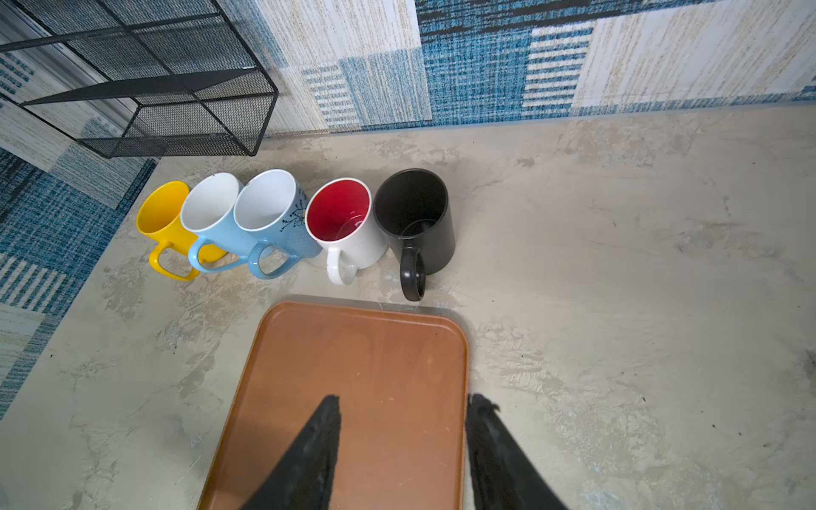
**Tell me the name of whichever is closer to the gripper's fingertips, the black mug near (400,204) or the light blue mug near (270,204).**
The black mug.

**In the camera image, which side of the hand is the tray near (389,360) on: right or left?**
Left.

**To head to the light blue mug near (270,204), should the tray near (389,360) move down or up in the image?**
Up.

